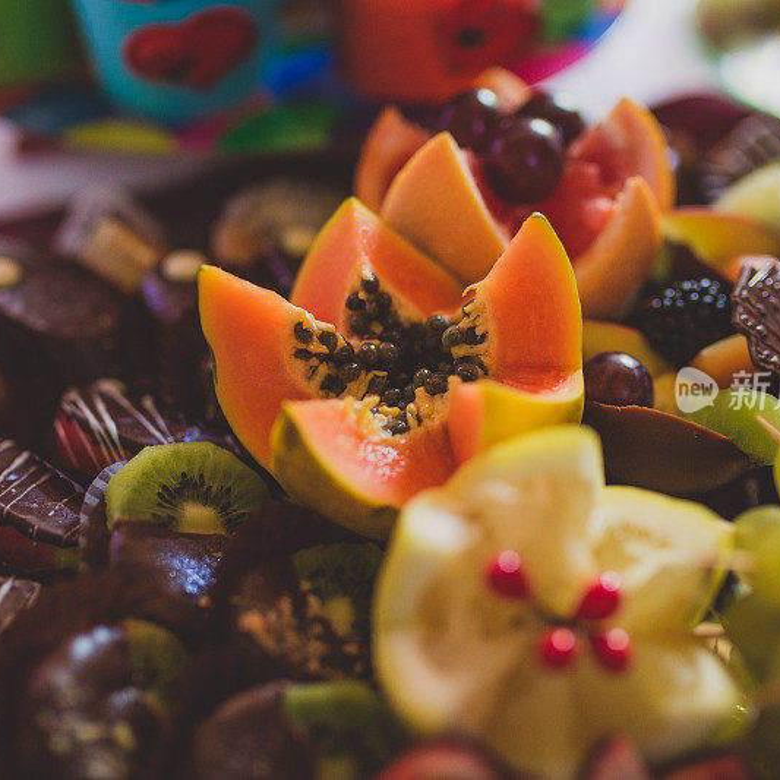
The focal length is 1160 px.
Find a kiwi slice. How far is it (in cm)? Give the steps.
Location: (185, 489)
Edge pixels: (106, 489), (267, 489)
Apparent span = 267 - 106 = 161 px
Actual span ~ 4.3 cm
Distance from the camera = focal length * actual span / apparent span = 1160 * 4.3 / 161 = 31.0 cm
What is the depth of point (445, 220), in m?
0.339
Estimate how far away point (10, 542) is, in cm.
31.0
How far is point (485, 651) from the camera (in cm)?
25.2
